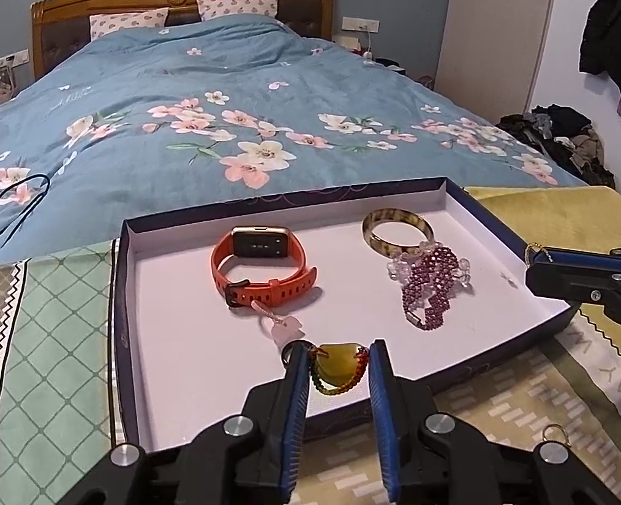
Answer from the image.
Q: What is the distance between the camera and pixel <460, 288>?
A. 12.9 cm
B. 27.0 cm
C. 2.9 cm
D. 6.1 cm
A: B
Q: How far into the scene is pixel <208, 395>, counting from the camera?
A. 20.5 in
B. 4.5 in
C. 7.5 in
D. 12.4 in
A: C
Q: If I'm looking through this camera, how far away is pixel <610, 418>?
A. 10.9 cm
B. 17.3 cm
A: B
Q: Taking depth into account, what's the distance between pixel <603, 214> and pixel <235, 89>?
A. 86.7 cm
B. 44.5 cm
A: A
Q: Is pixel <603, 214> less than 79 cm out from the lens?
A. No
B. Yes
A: B
